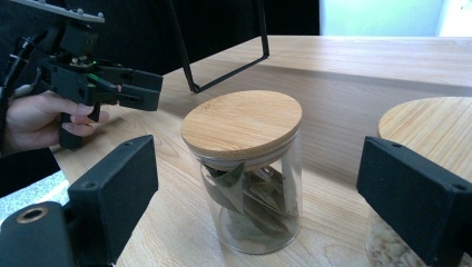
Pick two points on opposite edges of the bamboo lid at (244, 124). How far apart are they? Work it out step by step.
True size ≈ 6.3 cm
Endpoints: (181, 132), (300, 118)
Size in pixels = √((300 - 181)² + (132 - 118)²) = 120 px
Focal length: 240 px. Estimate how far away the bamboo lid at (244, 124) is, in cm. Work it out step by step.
Distance = focal length · true size / size in pixels = 240 · 6.3 / 120 = 12.6 cm
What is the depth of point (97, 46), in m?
1.07
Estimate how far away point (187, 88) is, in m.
0.44
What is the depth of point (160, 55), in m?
1.27
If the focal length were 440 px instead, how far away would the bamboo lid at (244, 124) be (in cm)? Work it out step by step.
Distance = focal length · true size / size in pixels = 440 · 6.3 / 120 = 23.1 cm
